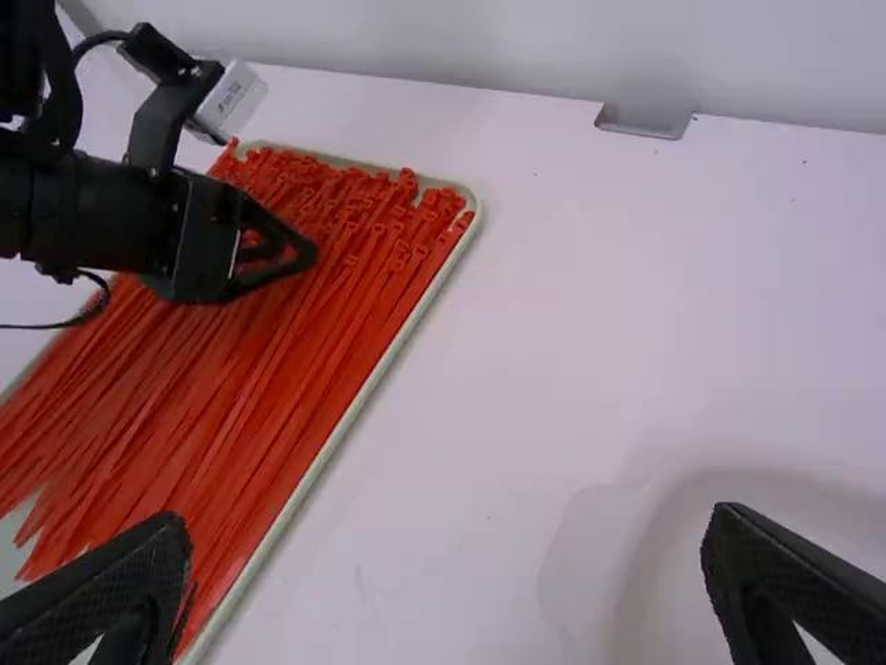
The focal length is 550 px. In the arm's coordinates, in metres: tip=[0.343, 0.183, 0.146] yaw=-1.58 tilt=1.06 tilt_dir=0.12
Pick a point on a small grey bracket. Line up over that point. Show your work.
Small grey bracket: at (641, 121)
Spot straight below the gripper: (546, 637)
Gap right in the picture ≈ 0.108 m
Gap up in the picture ≈ 0.338 m
Picture right, in the arm's axes = (cos(yaw), sin(yaw)) = (cos(-1.58), sin(-1.58)) = (-0.009, -1.000)
Picture up, in the arm's axes = (-sin(yaw), cos(yaw)) = (1.000, -0.009)
Move = gap right × picture right + gap up × picture up = 0.108 × (-0.009, -1.000) + 0.338 × (1.000, -0.009) = (0.337, -0.111) m
New position = tip + move = (0.343, 0.183) + (0.337, -0.111) = (0.680, 0.072) m
Length of the move = √(0.337² + (-0.111)²) = 0.355 m
Lined up before moving (within 0.02 m)? 0.355 ≥ 0.02, so no
